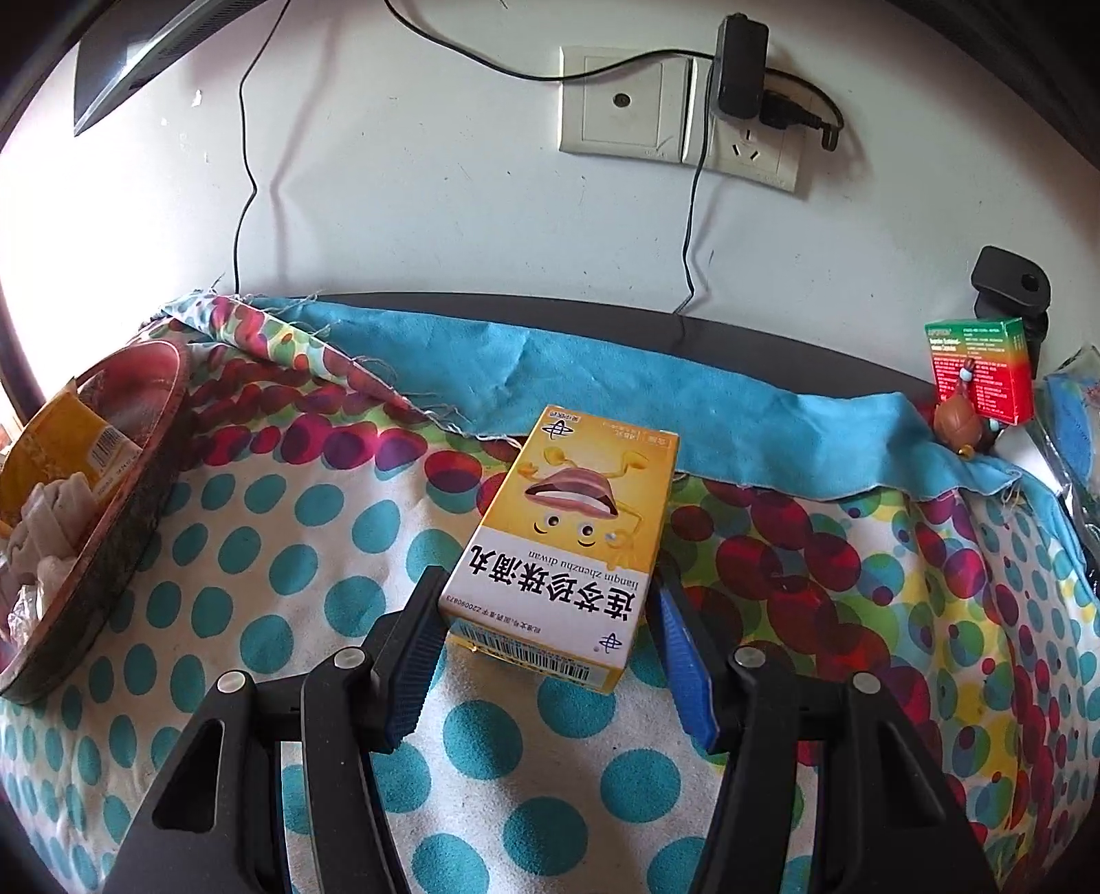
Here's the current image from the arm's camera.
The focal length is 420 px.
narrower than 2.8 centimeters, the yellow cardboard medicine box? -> no
